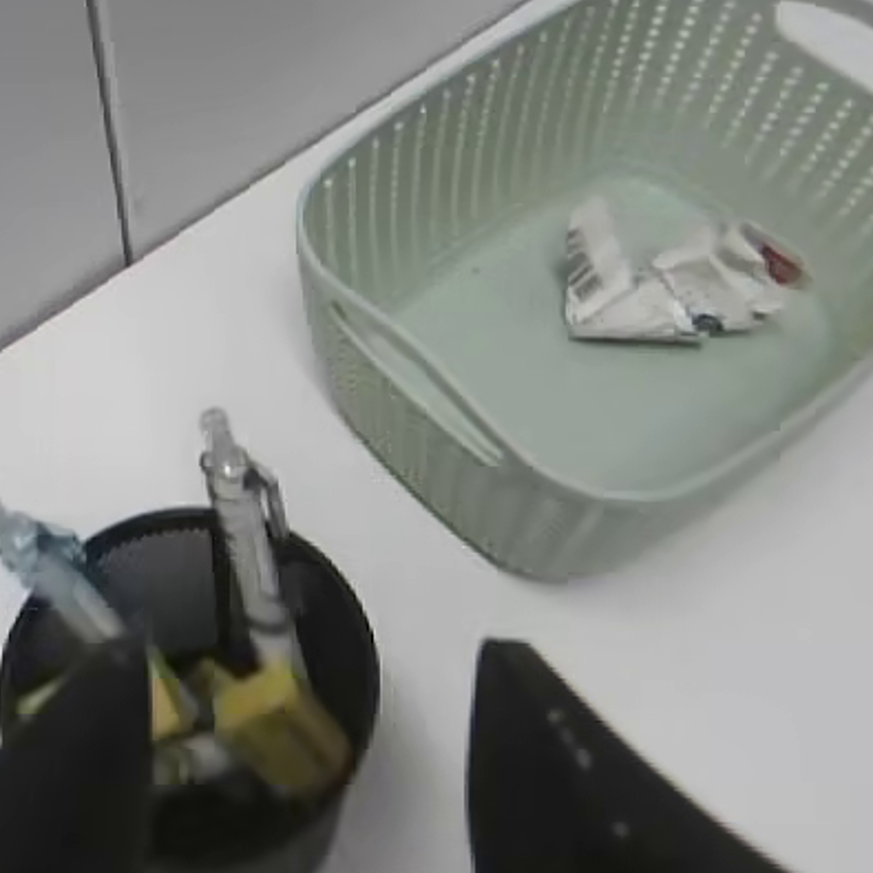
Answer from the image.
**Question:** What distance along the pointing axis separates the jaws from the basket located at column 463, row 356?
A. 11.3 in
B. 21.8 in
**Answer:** A

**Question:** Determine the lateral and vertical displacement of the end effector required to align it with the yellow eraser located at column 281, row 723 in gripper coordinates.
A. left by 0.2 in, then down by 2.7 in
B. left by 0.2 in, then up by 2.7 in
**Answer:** A

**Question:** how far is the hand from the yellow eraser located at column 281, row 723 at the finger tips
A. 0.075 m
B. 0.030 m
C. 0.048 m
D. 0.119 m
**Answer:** D

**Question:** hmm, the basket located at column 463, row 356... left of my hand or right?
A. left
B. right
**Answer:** B

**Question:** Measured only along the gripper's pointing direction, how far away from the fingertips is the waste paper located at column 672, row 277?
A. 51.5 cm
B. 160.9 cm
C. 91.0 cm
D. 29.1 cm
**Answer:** D

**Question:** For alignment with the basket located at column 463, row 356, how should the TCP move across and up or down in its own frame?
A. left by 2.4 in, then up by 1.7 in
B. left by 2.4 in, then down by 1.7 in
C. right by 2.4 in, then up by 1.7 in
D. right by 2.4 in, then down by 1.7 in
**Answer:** D

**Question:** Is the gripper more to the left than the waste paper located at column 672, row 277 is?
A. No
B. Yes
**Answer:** B

